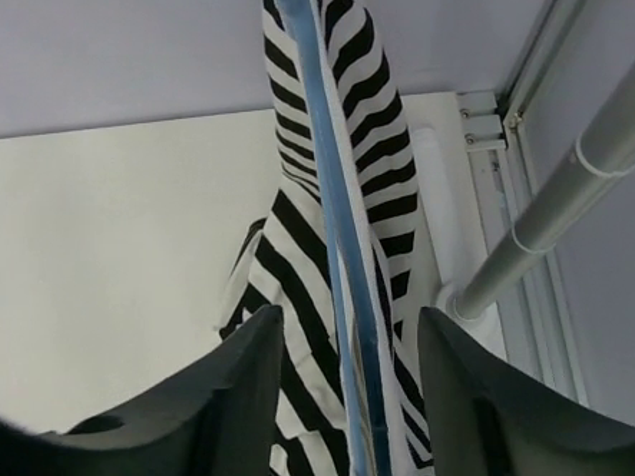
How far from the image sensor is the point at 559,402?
8.2cm

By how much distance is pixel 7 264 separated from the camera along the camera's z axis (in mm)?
557

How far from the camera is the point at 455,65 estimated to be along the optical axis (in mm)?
546

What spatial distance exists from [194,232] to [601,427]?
1.680 feet

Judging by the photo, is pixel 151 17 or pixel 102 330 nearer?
pixel 151 17

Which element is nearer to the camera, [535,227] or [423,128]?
[535,227]

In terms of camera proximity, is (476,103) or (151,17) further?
(476,103)

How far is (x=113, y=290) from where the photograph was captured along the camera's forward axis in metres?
0.543

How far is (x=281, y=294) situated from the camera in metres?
0.524

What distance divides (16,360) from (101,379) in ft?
0.268

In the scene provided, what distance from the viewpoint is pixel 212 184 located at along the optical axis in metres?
0.570

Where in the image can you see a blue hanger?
(334, 167)

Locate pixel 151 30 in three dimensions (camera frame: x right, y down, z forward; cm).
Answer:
(-13.4, -16.7, 46.2)

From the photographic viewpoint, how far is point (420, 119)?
574mm

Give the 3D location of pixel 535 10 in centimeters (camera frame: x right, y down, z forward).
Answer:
(19.0, -19.8, 47.7)

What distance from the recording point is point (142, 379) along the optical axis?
0.516 metres

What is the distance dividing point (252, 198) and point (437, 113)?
208 millimetres

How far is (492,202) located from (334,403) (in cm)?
25.3
